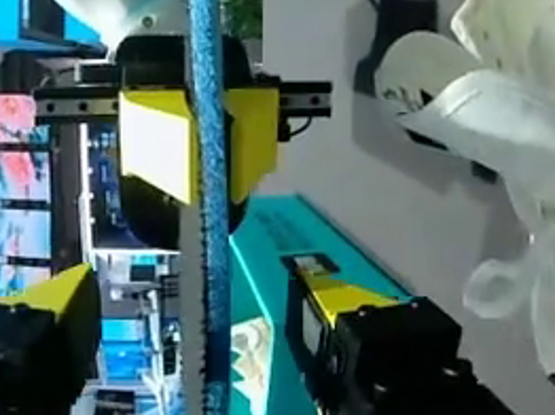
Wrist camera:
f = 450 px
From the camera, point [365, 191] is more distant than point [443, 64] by 14.1 in.
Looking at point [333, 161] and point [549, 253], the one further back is point [333, 161].
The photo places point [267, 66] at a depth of 34.3 in.
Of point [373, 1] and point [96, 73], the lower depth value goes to point [96, 73].
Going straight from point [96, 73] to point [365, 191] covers 14.9 in.
